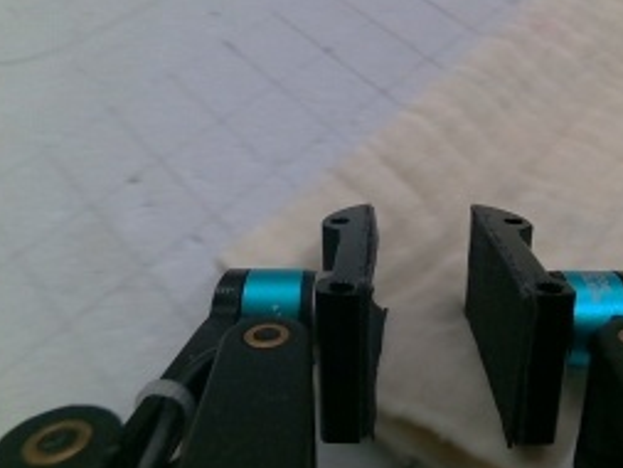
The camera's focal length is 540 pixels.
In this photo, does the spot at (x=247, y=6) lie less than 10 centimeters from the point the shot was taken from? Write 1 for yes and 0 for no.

0

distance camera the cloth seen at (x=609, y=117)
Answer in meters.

I'd estimate 0.133 meters.

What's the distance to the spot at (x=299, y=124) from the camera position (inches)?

5.8 inches or so.

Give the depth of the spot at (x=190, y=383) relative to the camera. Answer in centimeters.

About 7.1 centimeters.

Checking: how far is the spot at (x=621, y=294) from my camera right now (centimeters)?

Somewhere near 7.6 centimeters.

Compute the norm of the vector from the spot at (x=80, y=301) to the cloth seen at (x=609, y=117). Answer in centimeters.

The distance is about 13.8 centimeters.

